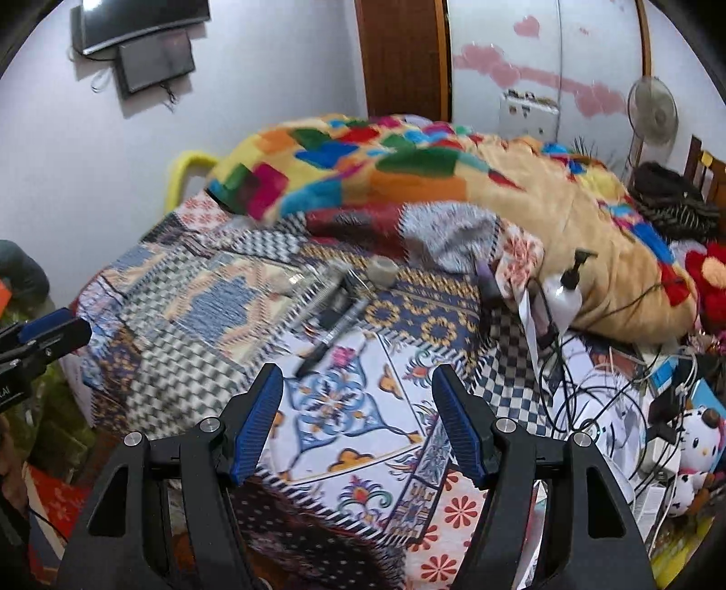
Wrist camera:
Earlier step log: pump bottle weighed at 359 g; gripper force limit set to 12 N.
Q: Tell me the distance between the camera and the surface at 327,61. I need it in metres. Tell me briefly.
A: Close to 1.72 m.
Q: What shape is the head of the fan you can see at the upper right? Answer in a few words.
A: Round
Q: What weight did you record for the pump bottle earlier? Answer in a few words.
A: 359 g
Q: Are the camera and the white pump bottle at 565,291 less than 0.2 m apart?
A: nope
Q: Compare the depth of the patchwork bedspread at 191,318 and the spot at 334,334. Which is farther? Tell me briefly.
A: The patchwork bedspread is further.
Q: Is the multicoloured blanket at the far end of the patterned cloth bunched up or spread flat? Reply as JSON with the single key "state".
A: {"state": "bunched up"}
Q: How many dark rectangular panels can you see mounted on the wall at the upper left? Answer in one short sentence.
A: There are two dark panels on the wall.
